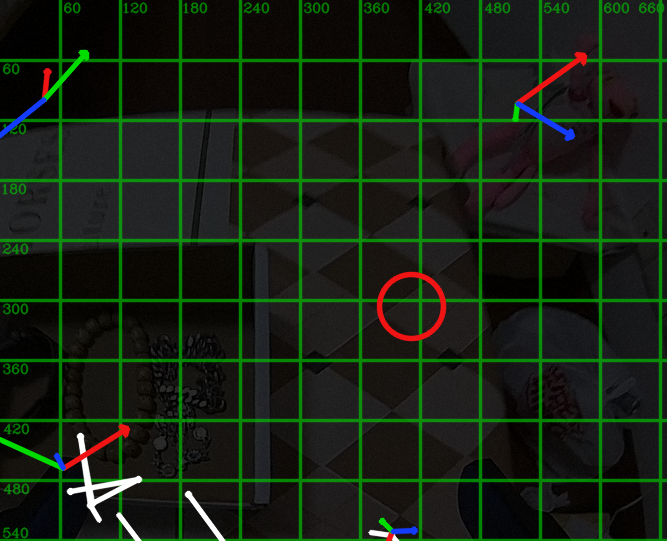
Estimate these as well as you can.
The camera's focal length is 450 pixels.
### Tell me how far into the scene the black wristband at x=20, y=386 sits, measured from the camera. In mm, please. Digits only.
221

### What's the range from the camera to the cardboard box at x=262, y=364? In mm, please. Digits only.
181

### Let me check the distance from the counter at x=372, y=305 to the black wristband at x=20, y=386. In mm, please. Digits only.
227

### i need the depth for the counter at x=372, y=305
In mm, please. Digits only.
283

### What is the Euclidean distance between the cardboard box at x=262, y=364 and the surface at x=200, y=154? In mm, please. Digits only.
215

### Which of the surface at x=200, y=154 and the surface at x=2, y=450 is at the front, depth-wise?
surface at x=2, y=450

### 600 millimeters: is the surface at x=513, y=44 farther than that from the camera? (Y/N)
Y

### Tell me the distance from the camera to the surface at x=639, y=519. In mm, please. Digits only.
562

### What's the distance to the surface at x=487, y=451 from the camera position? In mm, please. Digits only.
242

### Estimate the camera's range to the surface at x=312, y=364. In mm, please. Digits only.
258

